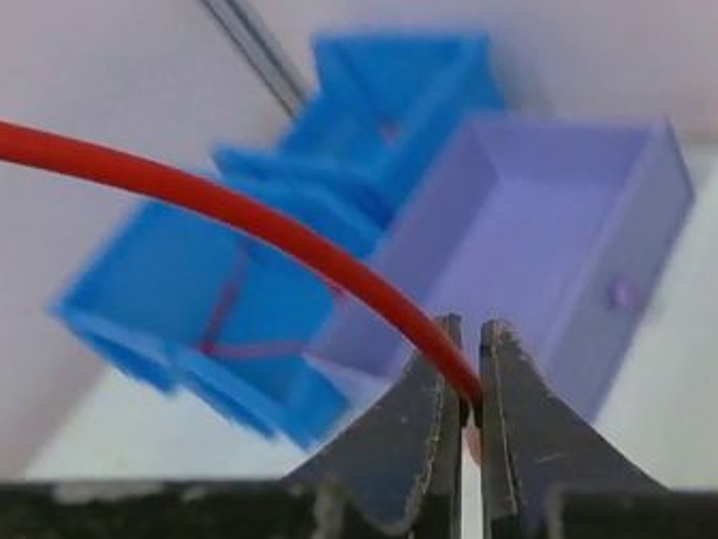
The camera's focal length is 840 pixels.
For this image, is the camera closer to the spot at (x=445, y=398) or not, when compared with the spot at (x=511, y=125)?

yes

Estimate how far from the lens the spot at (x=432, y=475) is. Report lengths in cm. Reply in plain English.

Depth: 8.2 cm.

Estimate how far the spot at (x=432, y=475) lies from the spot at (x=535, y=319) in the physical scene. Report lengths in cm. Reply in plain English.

Close to 48.1 cm.

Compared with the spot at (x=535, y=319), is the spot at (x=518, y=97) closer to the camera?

no

